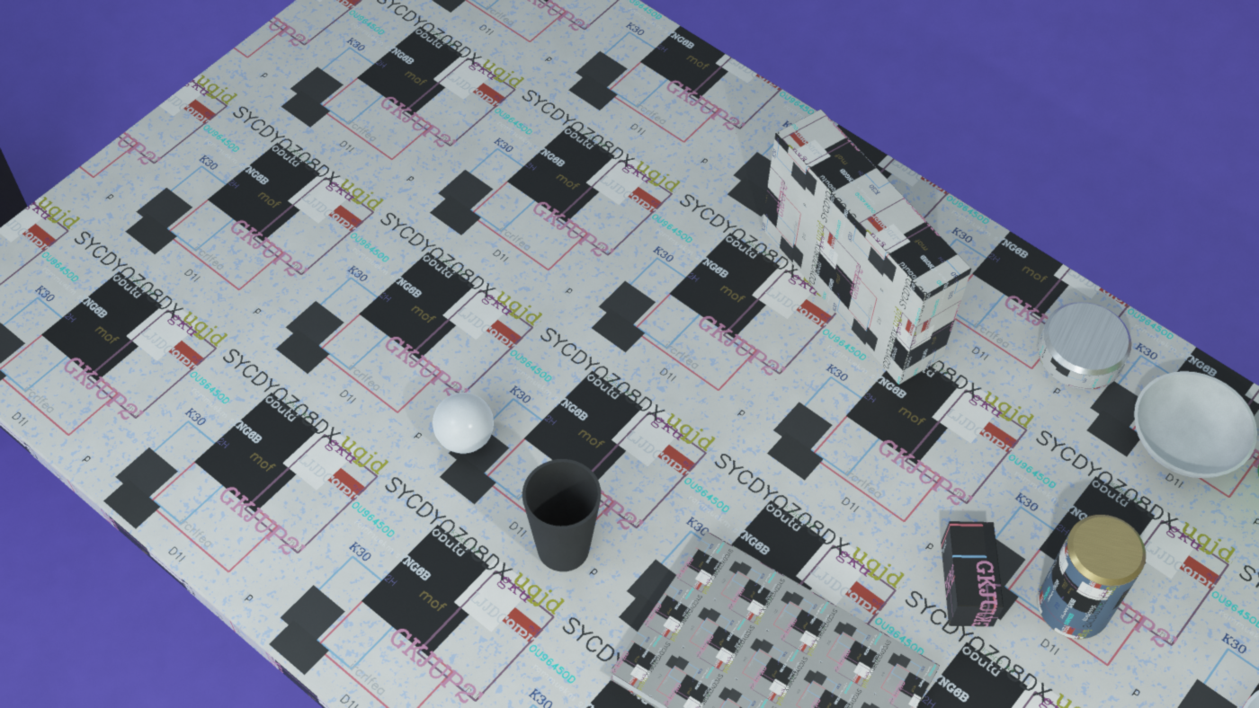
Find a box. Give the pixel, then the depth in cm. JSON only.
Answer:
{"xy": [971, 574], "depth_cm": 149.9}

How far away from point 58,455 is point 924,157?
4.763 feet

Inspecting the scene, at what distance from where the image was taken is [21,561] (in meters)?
2.203

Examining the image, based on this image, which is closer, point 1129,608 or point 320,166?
point 1129,608

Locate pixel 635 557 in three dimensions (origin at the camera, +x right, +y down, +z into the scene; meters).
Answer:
(0.005, 0.186, 1.551)

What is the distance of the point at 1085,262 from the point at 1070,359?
901mm

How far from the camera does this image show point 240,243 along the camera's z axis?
1730 mm

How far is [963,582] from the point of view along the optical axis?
1495 mm

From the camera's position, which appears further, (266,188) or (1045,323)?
(266,188)

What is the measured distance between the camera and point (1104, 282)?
2.470 m

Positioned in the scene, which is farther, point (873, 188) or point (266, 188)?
point (266, 188)

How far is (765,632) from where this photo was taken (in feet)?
4.906

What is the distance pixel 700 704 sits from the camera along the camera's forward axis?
145.8cm

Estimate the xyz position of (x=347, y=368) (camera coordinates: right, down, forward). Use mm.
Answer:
(-274, 14, 1653)

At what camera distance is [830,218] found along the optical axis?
160.9 centimetres

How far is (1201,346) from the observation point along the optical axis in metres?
2.414

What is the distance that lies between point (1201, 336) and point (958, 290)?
1.004 meters

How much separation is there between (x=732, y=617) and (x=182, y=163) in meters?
0.761
